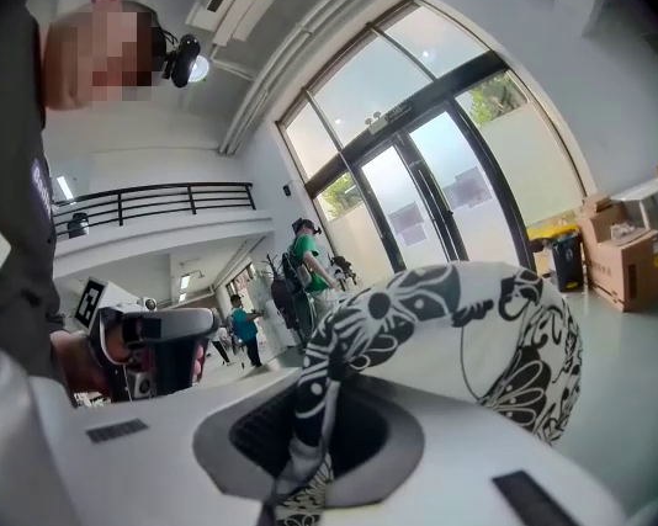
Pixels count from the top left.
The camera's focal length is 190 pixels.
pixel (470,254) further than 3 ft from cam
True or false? true
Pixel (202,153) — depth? I'd estimate 11.0 ft.
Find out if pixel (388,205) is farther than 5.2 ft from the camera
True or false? true
